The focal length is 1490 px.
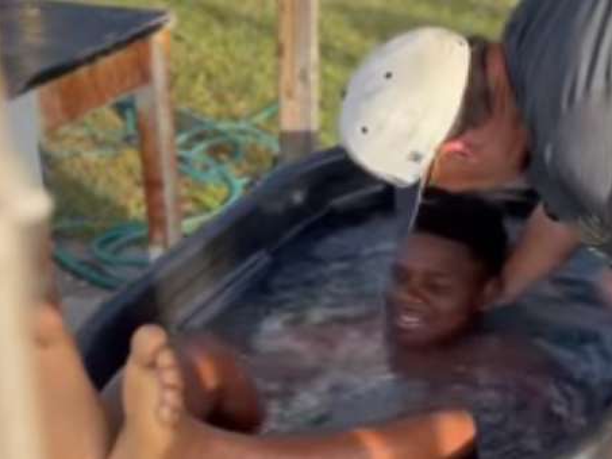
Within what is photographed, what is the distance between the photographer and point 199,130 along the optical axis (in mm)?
4786

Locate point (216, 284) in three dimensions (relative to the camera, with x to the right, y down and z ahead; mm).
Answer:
(-144, 88, 2404)

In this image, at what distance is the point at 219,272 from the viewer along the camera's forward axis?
242 cm

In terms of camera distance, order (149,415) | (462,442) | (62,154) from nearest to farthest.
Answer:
(149,415) < (462,442) < (62,154)

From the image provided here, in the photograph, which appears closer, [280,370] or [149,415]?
[149,415]

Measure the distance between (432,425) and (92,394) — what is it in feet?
1.47

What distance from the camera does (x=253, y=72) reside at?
17.2ft

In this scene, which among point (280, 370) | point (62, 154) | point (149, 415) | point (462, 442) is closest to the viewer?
point (149, 415)

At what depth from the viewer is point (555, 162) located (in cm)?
162

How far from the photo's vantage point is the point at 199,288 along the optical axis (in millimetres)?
2363

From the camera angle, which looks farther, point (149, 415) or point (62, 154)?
point (62, 154)

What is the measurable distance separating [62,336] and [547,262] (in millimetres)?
1046

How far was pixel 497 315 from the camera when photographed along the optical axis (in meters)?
2.37

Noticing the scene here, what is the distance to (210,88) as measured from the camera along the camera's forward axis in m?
5.14

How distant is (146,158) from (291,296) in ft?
3.48

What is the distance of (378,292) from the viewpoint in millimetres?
2486

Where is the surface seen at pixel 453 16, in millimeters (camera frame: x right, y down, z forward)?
(532, -769, 5354)

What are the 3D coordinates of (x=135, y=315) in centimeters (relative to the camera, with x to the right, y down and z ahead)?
(-25, 12, 215)

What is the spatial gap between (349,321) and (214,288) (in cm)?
23

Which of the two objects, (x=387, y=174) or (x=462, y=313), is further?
(x=462, y=313)

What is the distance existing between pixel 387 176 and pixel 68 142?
3062mm

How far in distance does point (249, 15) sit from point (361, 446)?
13.7 feet

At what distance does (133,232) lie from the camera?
159 inches
